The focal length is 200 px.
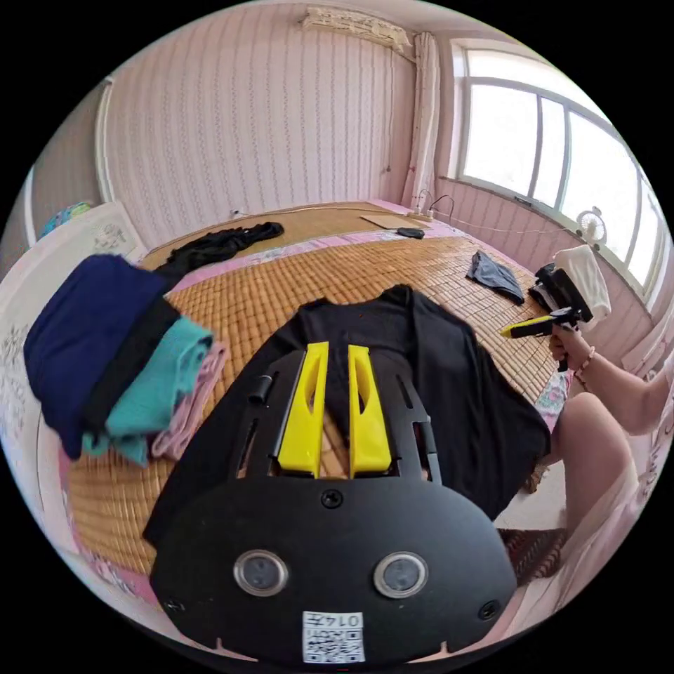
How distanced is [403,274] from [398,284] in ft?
0.400

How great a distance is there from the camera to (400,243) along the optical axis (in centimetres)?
93.7

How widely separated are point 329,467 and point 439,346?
0.347 metres

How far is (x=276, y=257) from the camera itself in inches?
31.67

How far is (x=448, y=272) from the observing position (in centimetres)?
74.3

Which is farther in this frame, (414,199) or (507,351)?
(414,199)

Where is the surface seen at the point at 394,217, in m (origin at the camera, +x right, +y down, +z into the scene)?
(0.441, -1.001, 1.346)

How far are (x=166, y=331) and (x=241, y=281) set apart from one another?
1.515 feet

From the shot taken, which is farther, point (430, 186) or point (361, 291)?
point (430, 186)

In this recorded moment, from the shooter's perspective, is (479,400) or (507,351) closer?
(479,400)

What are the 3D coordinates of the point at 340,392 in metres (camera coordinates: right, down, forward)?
(0.004, 0.090, 0.360)

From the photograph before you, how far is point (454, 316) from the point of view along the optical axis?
500 millimetres

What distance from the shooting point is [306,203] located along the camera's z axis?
168.1 centimetres

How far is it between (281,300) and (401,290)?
1.222 feet

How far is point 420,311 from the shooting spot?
1.716 ft

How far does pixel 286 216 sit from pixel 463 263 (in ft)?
4.369

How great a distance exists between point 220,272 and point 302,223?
0.736 m

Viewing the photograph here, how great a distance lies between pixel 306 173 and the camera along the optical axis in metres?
1.453

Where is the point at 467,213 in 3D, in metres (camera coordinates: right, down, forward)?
(1.360, -1.373, 1.555)

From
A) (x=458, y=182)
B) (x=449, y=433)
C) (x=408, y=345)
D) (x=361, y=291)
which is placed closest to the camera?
(x=449, y=433)

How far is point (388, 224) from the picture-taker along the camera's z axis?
3.863 ft

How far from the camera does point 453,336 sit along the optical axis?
1.480 feet

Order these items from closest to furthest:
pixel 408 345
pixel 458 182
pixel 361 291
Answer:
pixel 408 345 → pixel 361 291 → pixel 458 182
